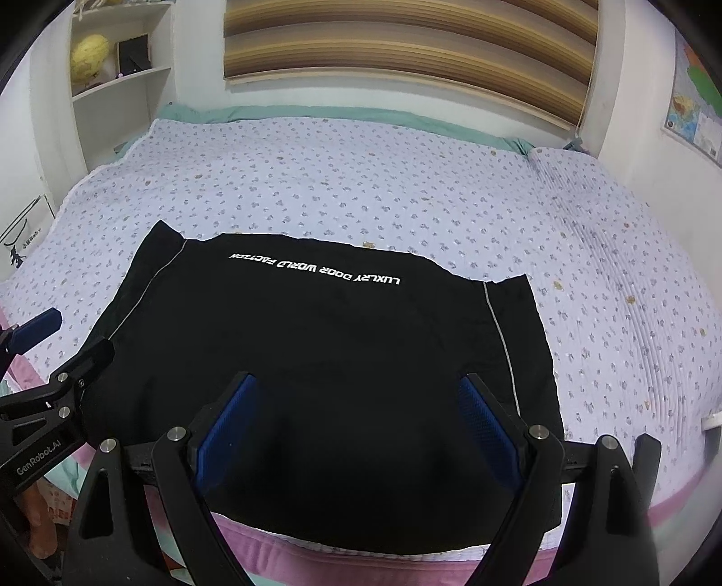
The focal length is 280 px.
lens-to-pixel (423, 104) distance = 80 cm
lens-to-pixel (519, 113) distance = 72 cm
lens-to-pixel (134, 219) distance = 42 cm
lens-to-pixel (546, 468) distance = 5 cm
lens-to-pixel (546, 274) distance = 38 cm
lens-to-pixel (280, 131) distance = 74 cm
